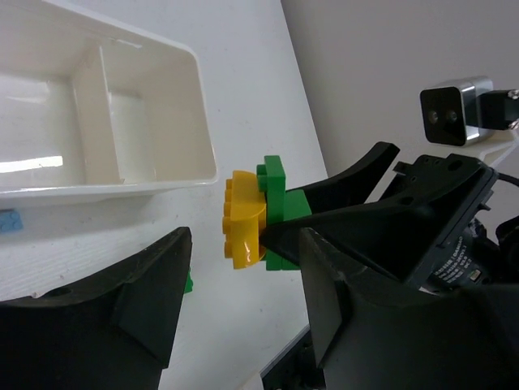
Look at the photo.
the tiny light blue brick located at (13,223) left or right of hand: left
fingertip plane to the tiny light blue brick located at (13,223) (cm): 6
